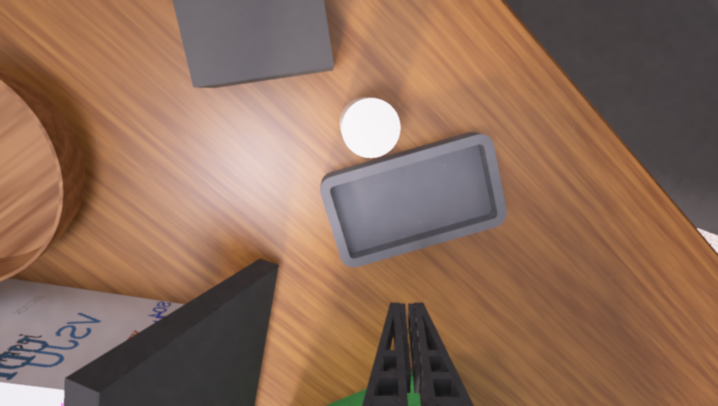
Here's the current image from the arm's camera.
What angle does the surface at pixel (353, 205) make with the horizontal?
Roughly 0°
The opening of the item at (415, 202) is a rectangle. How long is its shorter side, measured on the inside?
Roughly 0.037 meters
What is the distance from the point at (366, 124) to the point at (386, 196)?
Roughly 0.046 meters
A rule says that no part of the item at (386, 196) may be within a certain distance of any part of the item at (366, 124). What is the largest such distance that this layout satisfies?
Roughly 0.006 meters
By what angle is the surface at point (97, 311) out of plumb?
Roughly 0°
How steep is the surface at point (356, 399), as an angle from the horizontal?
Roughly 90°
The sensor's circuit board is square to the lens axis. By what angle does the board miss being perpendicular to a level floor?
Roughly 75°
